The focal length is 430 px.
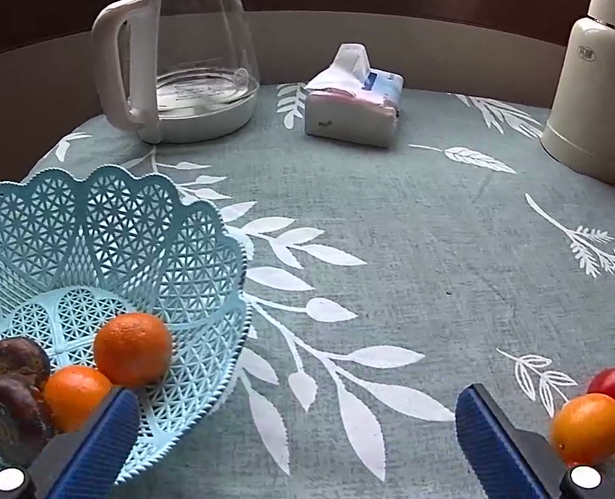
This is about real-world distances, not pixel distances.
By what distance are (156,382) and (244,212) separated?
159 millimetres

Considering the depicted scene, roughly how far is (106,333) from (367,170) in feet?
0.868

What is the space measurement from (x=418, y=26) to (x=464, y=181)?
375mm

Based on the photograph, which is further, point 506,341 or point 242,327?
point 506,341

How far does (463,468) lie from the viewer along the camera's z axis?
0.173m

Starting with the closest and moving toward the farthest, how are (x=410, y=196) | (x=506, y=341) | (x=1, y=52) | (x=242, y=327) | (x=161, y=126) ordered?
(x=242, y=327) → (x=506, y=341) → (x=410, y=196) → (x=161, y=126) → (x=1, y=52)

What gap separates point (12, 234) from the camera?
235mm

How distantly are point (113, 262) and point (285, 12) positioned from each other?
49.9 cm

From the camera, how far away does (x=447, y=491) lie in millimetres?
164

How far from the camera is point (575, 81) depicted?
0.404 metres

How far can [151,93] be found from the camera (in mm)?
386

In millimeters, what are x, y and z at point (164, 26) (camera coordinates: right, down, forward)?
(-136, -220, 359)

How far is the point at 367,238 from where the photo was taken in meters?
0.304

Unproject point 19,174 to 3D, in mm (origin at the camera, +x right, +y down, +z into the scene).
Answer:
(-533, -148, 658)

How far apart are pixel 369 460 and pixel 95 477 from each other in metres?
0.133

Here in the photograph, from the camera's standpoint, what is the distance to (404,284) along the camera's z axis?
0.271 m

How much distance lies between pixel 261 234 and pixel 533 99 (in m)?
0.639

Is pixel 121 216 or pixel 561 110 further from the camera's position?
pixel 561 110

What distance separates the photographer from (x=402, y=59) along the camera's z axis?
2.060 feet

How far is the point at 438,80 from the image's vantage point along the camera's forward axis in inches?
25.58

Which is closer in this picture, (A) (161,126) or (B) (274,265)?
(B) (274,265)

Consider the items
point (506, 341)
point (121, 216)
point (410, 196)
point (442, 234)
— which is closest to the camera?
point (506, 341)

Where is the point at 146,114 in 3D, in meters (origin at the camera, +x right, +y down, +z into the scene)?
(-0.161, -0.138, 0.394)
